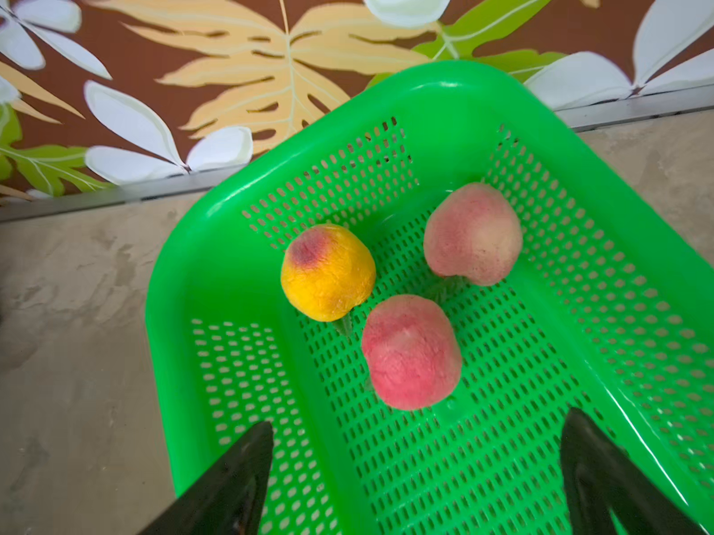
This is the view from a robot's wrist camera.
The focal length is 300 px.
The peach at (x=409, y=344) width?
about 5.6 cm
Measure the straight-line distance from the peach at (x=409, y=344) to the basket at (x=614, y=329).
about 12.9 cm
